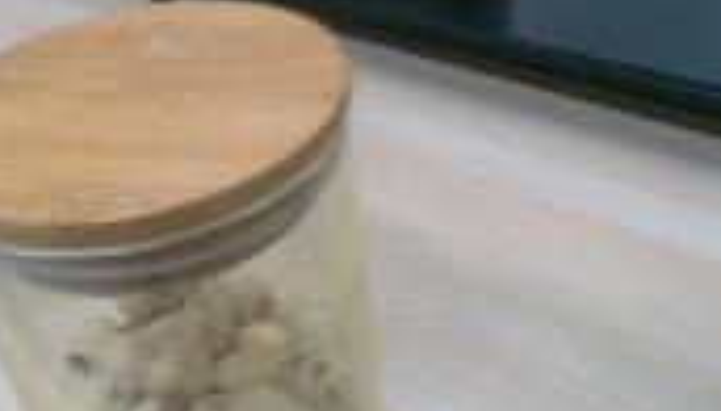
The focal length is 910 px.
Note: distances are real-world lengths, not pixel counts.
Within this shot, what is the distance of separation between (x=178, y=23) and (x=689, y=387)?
0.405 feet

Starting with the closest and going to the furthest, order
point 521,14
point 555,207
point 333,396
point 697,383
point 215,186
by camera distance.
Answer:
point 215,186, point 333,396, point 697,383, point 555,207, point 521,14

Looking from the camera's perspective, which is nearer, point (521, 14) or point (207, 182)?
point (207, 182)

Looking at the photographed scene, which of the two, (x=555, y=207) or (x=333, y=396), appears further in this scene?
(x=555, y=207)

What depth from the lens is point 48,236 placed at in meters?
0.103

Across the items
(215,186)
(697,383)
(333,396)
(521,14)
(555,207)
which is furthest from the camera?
(521,14)

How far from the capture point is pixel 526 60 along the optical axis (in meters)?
0.288

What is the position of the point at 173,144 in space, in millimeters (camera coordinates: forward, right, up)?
(112, -23, 8)

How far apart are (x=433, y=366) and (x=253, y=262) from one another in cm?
9.2

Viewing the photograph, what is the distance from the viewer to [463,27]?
304 millimetres

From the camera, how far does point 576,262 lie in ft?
0.739

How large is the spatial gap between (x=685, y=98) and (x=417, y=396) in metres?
0.122

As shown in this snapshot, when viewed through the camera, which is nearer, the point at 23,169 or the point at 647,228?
the point at 23,169

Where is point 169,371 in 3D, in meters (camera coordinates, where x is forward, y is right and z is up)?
(0.121, -0.025, -0.022)

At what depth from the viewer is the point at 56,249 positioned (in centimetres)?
10.4

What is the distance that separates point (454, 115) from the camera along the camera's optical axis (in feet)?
0.937

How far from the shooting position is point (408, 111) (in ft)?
0.955

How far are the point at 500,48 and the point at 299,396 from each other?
7.11 inches

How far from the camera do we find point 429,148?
0.272m

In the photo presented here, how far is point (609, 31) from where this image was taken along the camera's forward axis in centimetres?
30.6

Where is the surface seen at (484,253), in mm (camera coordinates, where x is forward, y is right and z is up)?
(231, 30, -11)

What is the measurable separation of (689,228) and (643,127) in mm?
46

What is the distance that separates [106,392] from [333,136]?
0.149 ft
